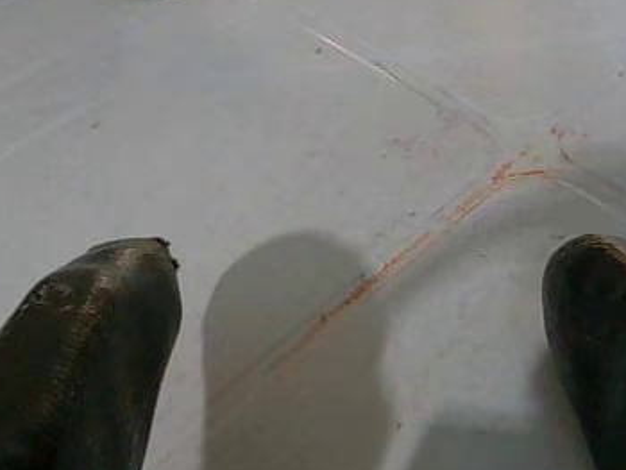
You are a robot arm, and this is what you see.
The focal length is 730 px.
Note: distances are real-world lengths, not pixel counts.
[INFO] Euclidean the point at (360, 293)–the point at (505, 218): 2.9cm.
[INFO] range delta the point at (403, 29) minus the point at (505, 218): 5.9cm.
[INFO] farther target (the point at (0, 267), the point at (410, 279)): The point at (0, 267).
[INFO] the point at (360, 293) z distance from camera: 12.4cm.
[INFO] 3D dist the point at (262, 401) to the point at (410, 279): 3.2cm.
[INFO] the point at (262, 401) camera depth: 11.3cm.
[INFO] straight-line distance the point at (403, 29) to the point at (211, 276): 9.1cm.
